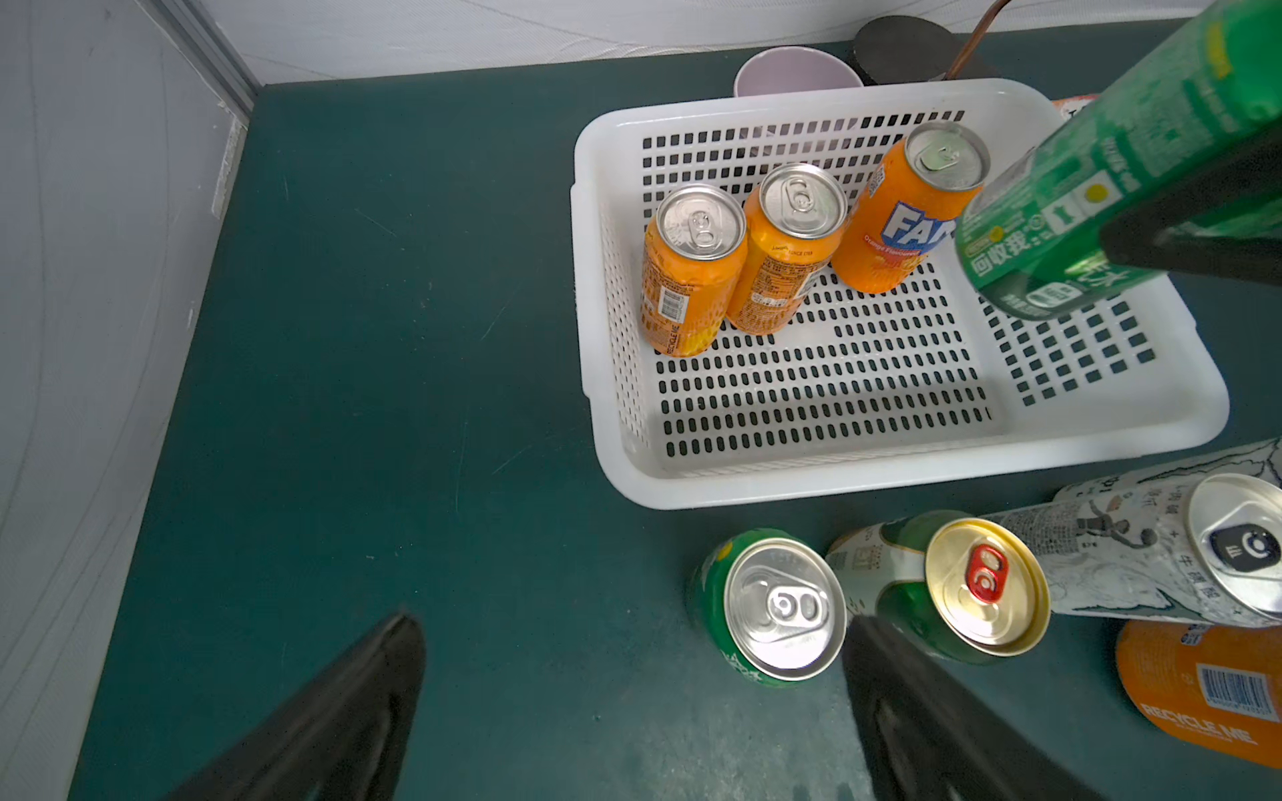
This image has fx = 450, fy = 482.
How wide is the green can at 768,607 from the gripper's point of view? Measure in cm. 6.1
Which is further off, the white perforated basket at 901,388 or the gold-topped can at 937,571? white perforated basket
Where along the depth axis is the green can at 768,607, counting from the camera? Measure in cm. 19.9
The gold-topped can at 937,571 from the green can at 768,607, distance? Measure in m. 0.081
